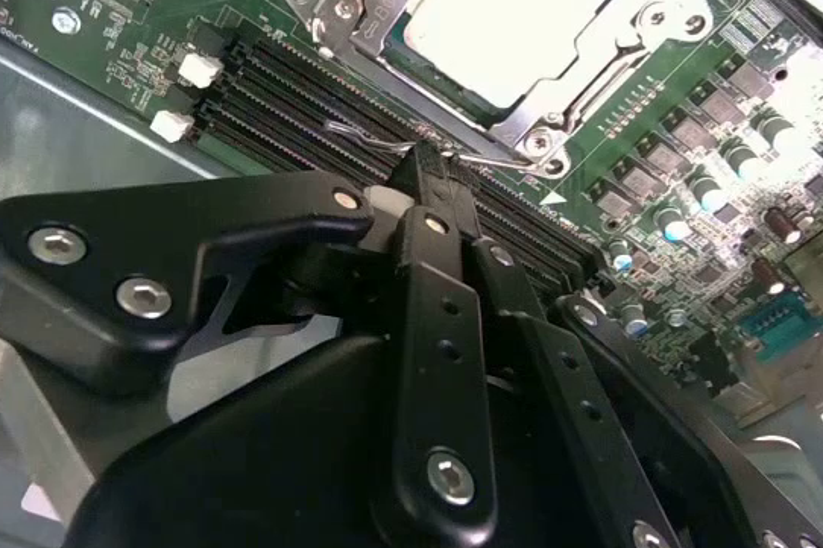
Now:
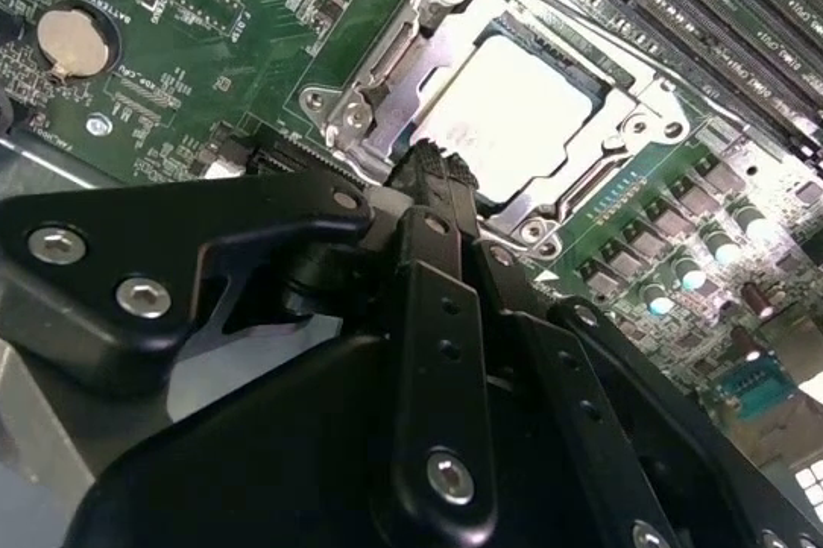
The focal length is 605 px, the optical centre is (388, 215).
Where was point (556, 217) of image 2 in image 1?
[564, 128]
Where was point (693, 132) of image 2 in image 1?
[716, 28]
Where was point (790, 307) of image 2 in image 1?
[817, 236]
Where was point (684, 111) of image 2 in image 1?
[707, 2]
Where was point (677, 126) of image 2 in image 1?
[700, 20]
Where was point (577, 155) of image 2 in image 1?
[589, 53]
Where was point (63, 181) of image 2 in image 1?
[28, 84]
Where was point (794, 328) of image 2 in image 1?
[822, 260]
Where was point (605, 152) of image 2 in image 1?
[619, 51]
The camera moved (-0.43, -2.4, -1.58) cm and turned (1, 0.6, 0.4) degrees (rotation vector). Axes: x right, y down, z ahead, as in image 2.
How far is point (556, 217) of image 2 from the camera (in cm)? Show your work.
Same point in image 1: (564, 128)
Lens distortion: small
With the camera's turn undone = (564, 128) rotated by (-1, -0.6, -0.4) degrees = (556, 138)
Shift in y = 138 - 217 = -79 px
Pixels from centre = 138 - 215 = -77 px
Depth = (focal length · move down - pixels from centre · move ahead) / shift = (605 · (-2.4) - (-77) · (-1.58)) / (-79) = (-1452 - 121.66) / (-79) = -1573.66 / (-79) = 19.9 cm
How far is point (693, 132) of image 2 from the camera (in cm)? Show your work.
Same point in image 1: (716, 28)
Lens distortion: small
With the camera's turn undone = (716, 28) rotated by (-1, -0.6, -0.4) degrees = (705, 38)
Shift in y = 38 - 132 = -94 px
Pixels from centre = 38 - 215 = -177 px
Depth = (focal length · move down - pixels from centre · move ahead) / shift = (605 · (-2.4) - (-177) · (-1.58)) / (-94) = (-1452 - 279.66) / (-94) = -1731.66 / (-94) = 18.4 cm
